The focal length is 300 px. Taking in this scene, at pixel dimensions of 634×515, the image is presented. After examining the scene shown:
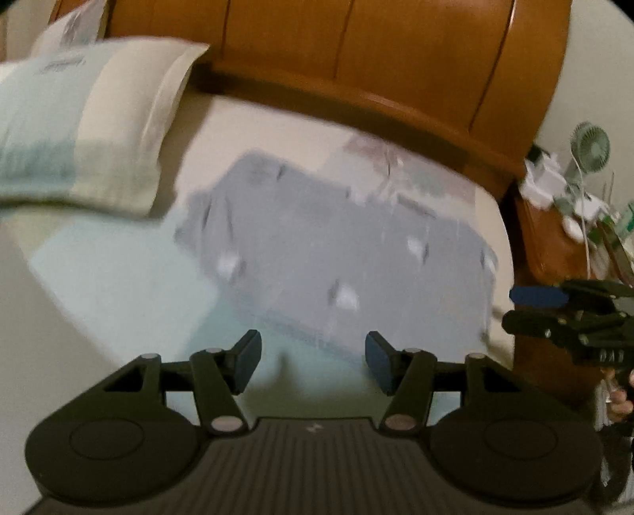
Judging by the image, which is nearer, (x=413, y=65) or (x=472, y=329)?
(x=472, y=329)

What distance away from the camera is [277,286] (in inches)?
10.41

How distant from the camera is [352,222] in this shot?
1.081 feet

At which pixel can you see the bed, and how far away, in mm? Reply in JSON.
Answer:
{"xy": [118, 285], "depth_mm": 234}

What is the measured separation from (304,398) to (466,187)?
421 mm

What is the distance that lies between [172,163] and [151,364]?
0.360m

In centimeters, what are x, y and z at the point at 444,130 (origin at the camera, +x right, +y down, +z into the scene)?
(22.1, -23.4, 43.0)

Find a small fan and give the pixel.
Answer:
[590, 147]

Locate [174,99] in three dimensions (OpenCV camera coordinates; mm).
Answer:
(-201, -244, 341)

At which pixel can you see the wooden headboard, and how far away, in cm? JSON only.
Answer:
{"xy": [356, 59], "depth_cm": 42.4}

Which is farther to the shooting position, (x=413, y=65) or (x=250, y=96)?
(x=250, y=96)

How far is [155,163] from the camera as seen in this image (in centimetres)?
29.9

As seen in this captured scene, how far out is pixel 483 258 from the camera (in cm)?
29.5

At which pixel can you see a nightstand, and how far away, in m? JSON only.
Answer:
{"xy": [555, 237], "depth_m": 0.363}

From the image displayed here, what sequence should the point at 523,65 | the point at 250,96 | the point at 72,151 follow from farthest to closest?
the point at 250,96
the point at 523,65
the point at 72,151

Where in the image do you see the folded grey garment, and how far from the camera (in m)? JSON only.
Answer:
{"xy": [341, 254], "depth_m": 0.299}

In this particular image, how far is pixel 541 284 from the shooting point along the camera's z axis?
33.4cm

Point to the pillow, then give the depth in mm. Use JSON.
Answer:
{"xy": [79, 130], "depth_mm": 247}

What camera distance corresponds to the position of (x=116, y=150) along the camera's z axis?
270mm

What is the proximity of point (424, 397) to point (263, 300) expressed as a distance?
0.648ft

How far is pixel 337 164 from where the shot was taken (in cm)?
40.9

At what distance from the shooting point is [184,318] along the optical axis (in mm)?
229

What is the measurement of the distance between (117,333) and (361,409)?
207mm
